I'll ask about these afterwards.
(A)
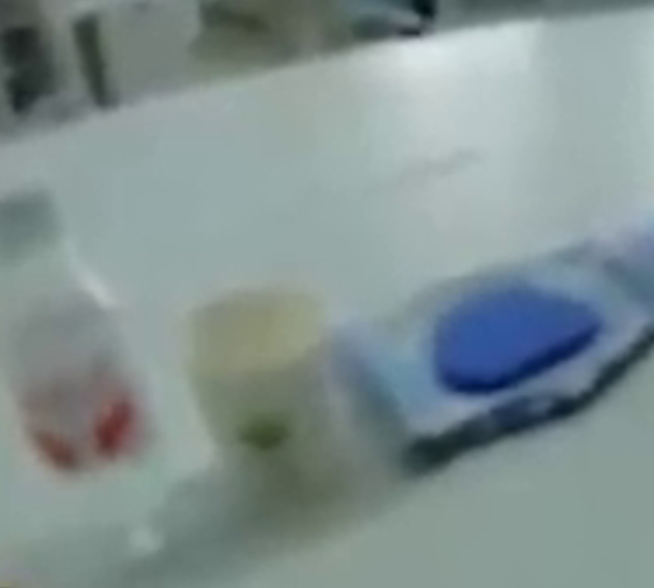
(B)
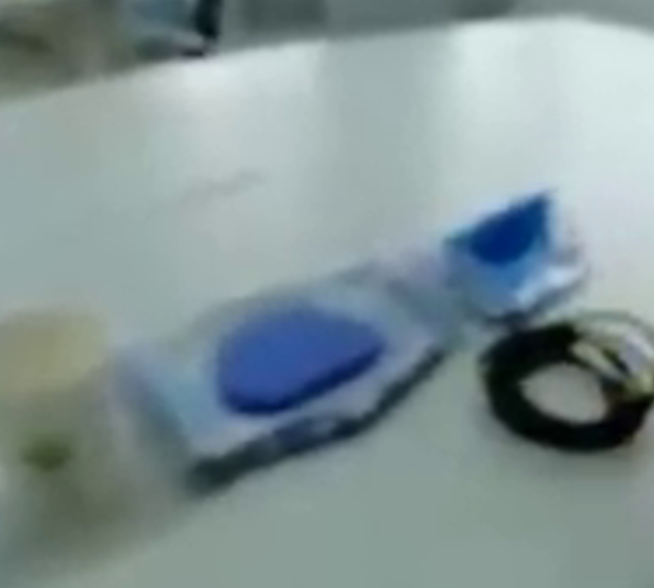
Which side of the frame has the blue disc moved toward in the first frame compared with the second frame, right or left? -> Right.
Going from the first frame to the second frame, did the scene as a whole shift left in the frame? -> Yes.
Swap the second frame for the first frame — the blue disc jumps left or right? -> Right.
